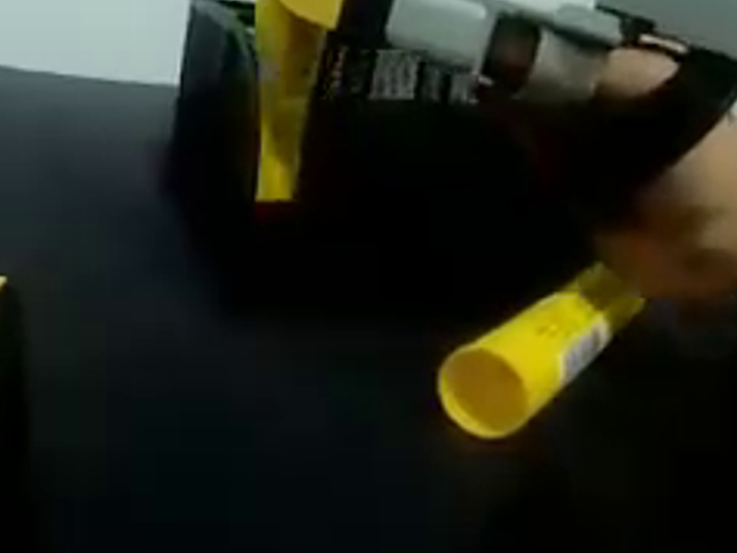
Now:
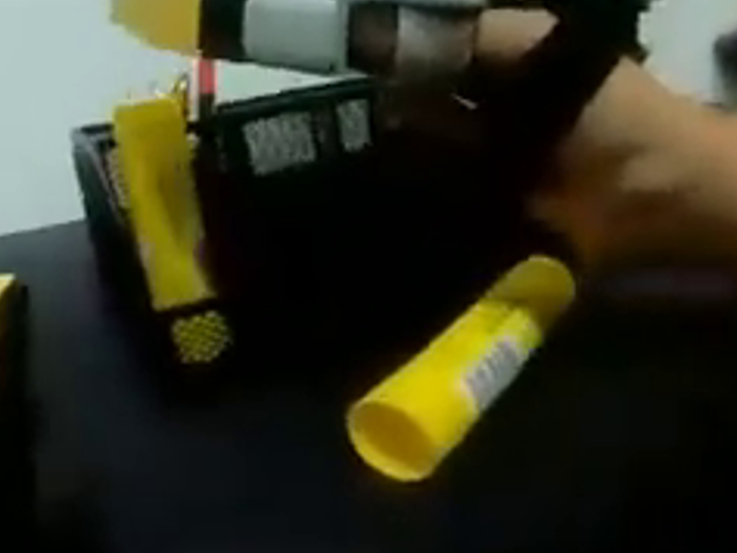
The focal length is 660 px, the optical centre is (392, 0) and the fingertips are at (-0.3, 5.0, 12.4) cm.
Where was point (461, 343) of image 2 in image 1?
[570, 317]
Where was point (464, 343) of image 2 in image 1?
[573, 318]
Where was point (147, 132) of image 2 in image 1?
[287, 20]
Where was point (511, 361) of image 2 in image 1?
[593, 349]
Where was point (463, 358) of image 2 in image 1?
[569, 331]
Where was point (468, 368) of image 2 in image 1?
[569, 342]
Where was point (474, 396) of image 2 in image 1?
[563, 369]
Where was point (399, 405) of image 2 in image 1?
[505, 363]
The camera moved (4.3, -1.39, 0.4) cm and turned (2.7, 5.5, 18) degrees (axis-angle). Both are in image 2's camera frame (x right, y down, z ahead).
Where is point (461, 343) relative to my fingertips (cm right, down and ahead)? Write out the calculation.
Match in image 1: (570, 317)
Lens distortion: too large to triangulate
Depth by eye ≈ 18.1 cm
Right of the camera ≈ 2.1 cm
Down from the camera ≈ 10.5 cm
From the fingertips = (right, down, depth) − fingertips = (2.1, 10.5, 18.1) − (-0.3, 5.0, 12.4) = (2.4, 5.5, 5.7) cm
Between the fingers? no
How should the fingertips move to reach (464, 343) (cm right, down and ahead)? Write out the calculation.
Match in image 1: (573, 318)
Lens distortion: too large to triangulate
Depth by eye ≈ 18.1 cm
Right of the camera ≈ 2.2 cm
Down from the camera ≈ 10.5 cm
From the fingertips = (right, down, depth) − fingertips = (2.2, 10.5, 18.1) − (-0.3, 5.0, 12.4) = (2.5, 5.5, 5.7) cm
Between the fingers? no
